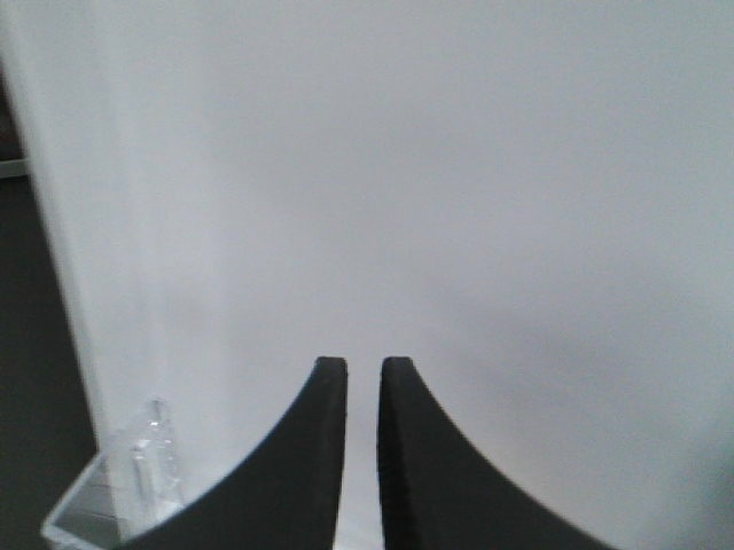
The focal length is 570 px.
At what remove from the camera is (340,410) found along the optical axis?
95mm

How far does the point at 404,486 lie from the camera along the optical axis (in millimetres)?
73

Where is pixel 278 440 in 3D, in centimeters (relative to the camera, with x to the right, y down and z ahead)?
(-1.3, 2.6, 8.2)

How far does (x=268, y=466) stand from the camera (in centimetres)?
7.5

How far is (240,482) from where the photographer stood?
4.46 inches

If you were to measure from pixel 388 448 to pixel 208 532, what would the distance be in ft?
0.094

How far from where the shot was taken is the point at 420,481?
73mm

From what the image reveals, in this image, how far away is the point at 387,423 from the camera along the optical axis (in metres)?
0.094

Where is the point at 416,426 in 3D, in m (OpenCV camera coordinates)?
(0.007, 0.025, 0.086)

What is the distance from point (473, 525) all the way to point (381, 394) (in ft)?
0.139

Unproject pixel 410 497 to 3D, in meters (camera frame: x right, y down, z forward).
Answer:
(0.005, 0.029, 0.070)

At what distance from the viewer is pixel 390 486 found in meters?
0.086

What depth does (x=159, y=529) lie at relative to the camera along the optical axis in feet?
0.203

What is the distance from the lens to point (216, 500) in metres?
0.087
